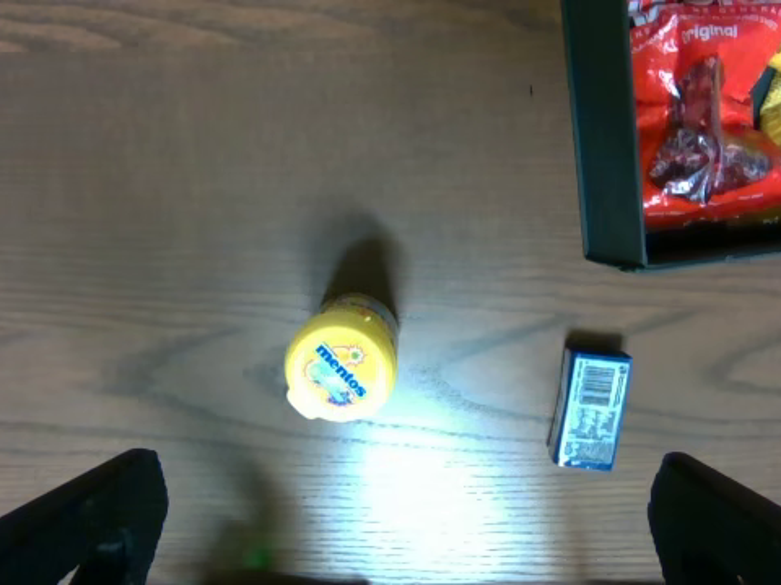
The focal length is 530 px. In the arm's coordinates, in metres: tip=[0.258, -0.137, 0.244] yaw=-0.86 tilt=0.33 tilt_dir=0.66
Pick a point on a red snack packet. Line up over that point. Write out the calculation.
Red snack packet: pixel (721, 176)
Spot straight below the gripper: (395, 295)
Gap right in the picture ~ 0.175 m
Gap up in the picture ~ 0.073 m
Picture right, in the arm's axes = (cos(yaw), sin(yaw)) = (cos(-0.86), sin(-0.86)) = (0.652, -0.758)
Picture up, in the arm's axes = (-sin(yaw), cos(yaw)) = (0.758, 0.652)
Move = gap right * picture right + gap up * picture up = 0.175 * (0.652, -0.758) + 0.073 * (0.758, 0.652) = (0.169, -0.085) m
Goal = tip + move = (0.258, -0.137) + (0.169, -0.085) = (0.427, -0.222) m
Length of the move = sqrt(0.169**2 + (-0.085)**2) = 0.189 m
Lined up already (within 0.02 m)? 0.189 >= 0.02, so no
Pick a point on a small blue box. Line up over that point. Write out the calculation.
Small blue box: pixel (596, 372)
Spot straight below the gripper: (395, 295)
Gap right in the picture ~ 0.127 m
Gap up in the picture ~ -0.046 m
Picture right, in the arm's axes = (cos(yaw), sin(yaw)) = (cos(-0.86), sin(-0.86)) = (0.652, -0.758)
Picture up, in the arm's axes = (-sin(yaw), cos(yaw)) = (0.758, 0.652)
Move = gap right * picture right + gap up * picture up = 0.127 * (0.652, -0.758) + (-0.046) * (0.758, 0.652) = (0.048, -0.126) m
Goal = tip + move = (0.258, -0.137) + (0.048, -0.126) = (0.306, -0.263) m
Length of the move = sqrt(0.048**2 + (-0.126)**2) = 0.135 m
Lined up already (within 0.02 m)? 0.135 >= 0.02, so no
